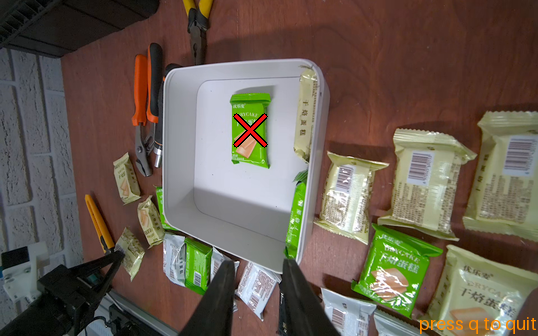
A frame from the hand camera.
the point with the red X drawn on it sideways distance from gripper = 16mm to the left
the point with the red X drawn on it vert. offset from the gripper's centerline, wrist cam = 22mm up
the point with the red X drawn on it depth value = 228mm
